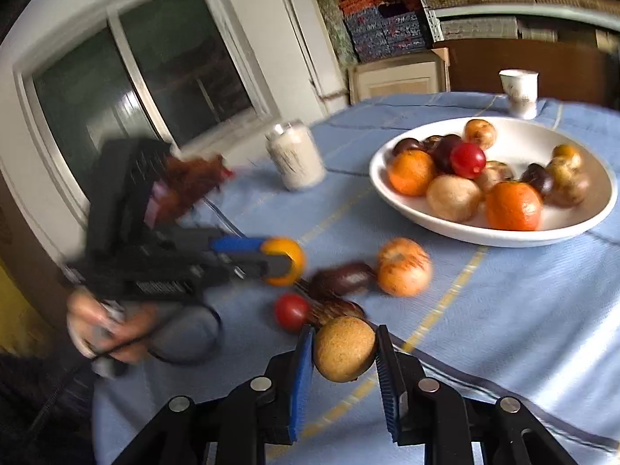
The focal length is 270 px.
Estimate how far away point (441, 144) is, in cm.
22.7
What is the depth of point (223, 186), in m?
0.513
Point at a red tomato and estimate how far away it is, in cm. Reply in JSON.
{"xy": [468, 160], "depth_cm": 19.0}
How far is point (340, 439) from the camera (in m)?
0.128
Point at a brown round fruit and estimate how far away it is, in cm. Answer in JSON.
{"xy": [345, 346], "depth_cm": 10.5}
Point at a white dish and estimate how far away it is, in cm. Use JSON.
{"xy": [522, 142], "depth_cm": 26.9}
